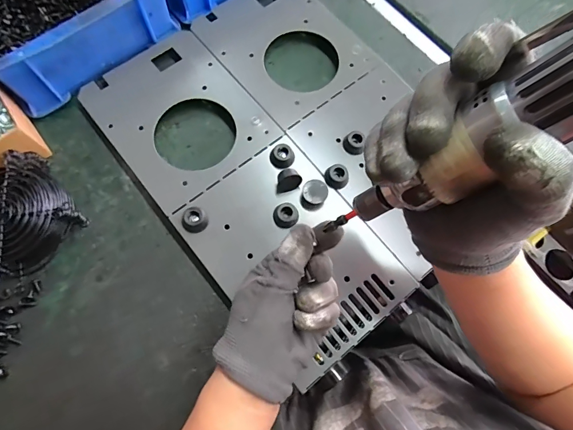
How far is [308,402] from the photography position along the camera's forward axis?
1.306 feet

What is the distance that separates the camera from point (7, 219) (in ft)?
1.081

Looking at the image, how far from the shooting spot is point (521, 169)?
0.143 metres

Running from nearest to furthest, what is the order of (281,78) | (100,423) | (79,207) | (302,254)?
(302,254) → (100,423) → (79,207) → (281,78)

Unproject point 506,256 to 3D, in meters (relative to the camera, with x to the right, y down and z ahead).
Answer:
(0.128, 0.024, 0.213)

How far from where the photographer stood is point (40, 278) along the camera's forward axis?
1.163 ft

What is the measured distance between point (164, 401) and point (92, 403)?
6.3cm

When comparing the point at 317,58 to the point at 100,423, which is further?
the point at 317,58

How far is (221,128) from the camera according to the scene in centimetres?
41.2

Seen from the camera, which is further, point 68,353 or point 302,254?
point 68,353

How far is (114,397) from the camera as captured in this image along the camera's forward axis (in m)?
0.324

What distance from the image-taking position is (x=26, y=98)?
377mm

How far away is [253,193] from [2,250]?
0.228m

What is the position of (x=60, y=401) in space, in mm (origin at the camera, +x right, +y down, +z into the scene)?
(-199, 164, 323)

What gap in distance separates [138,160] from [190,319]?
0.553 feet

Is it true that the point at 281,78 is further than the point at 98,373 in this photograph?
Yes

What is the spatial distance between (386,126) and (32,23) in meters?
0.420

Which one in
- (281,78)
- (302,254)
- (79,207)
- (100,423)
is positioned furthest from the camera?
(281,78)

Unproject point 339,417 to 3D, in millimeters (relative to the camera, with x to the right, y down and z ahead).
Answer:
(48, 183, 331)

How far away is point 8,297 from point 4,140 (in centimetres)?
14.8

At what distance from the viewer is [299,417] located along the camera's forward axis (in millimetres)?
378

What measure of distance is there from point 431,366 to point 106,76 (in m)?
0.486

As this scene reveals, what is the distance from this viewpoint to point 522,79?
0.498ft
